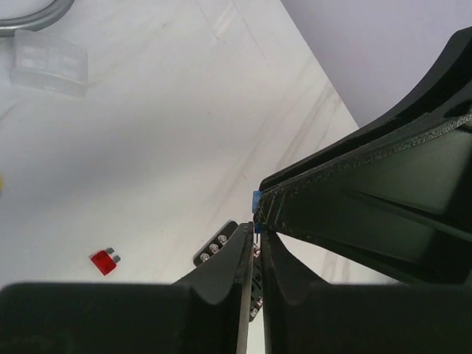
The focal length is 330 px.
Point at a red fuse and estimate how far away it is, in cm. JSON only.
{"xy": [104, 260], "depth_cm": 26.8}
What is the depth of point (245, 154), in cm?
42.8
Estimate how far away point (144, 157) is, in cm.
33.4
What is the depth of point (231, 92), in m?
0.464
